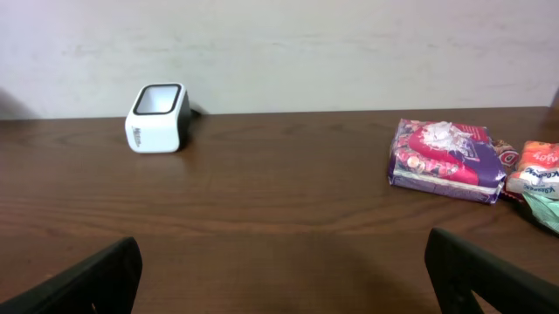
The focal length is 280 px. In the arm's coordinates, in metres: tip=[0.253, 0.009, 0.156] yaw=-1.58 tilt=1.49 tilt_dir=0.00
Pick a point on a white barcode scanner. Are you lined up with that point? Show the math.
White barcode scanner: at (158, 119)
Going straight down, the gripper lands: below the image
Gap right in the image ≈ -0.194 m
Gap up in the image ≈ 0.351 m
Image right, in the arm's axes = (cos(yaw), sin(yaw)) = (cos(-1.58), sin(-1.58)) = (-0.009, -1.000)
Image up, in the arm's axes = (-sin(yaw), cos(yaw)) = (1.000, -0.009)
Move = gap right * image right + gap up * image up = -0.194 * (-0.009, -1.000) + 0.351 * (1.000, -0.009) = (0.353, 0.191) m
Target = tip + move = (0.253, 0.009) + (0.353, 0.191) = (0.606, 0.200) m
Length of the move = sqrt(0.353^2 + 0.191^2) = 0.401 m
Lined up (within 0.02 m)? 0.401 >= 0.02, so no
